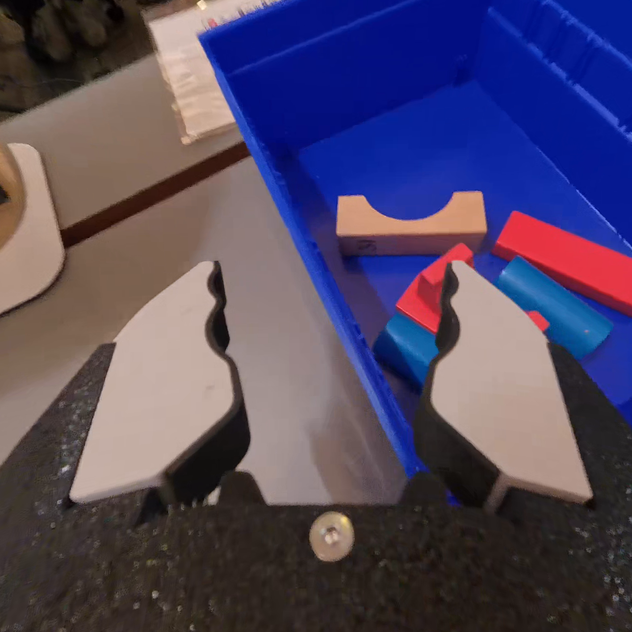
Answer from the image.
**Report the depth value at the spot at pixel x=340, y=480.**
Approx. 8.3 inches.

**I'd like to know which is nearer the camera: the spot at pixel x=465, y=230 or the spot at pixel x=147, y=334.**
The spot at pixel x=147, y=334.

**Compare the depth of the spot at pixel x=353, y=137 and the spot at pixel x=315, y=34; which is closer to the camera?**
The spot at pixel x=315, y=34.

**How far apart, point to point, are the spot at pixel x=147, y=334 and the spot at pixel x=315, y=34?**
Approx. 8.8 inches.

